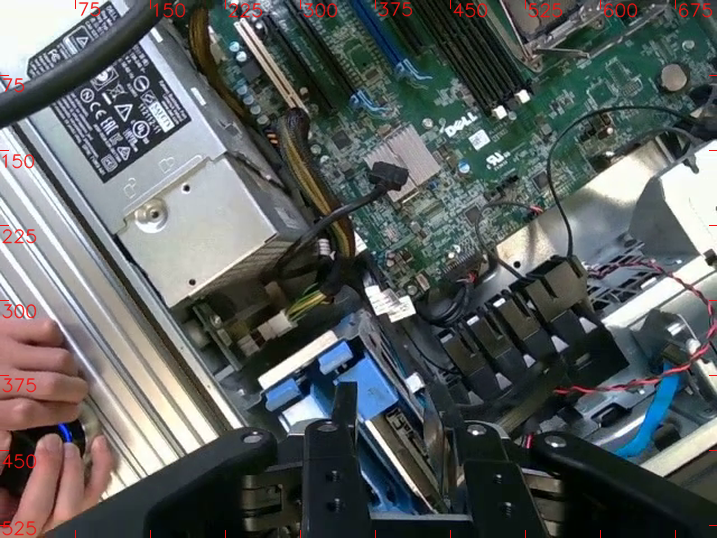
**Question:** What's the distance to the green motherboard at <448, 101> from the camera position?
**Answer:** 13 inches

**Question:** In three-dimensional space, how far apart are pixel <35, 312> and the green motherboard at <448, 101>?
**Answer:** 15 inches

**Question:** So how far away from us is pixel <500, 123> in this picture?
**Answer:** 13 inches

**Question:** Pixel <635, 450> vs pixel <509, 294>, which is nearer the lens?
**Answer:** Pixel <635, 450>

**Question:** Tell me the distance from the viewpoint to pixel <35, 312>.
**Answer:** 15 inches

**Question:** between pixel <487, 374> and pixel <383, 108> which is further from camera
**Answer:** Pixel <383, 108>

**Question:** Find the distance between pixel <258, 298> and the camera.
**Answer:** 12 inches

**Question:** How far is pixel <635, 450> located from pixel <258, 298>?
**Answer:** 9 inches

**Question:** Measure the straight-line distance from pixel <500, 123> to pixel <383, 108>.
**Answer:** 4 inches

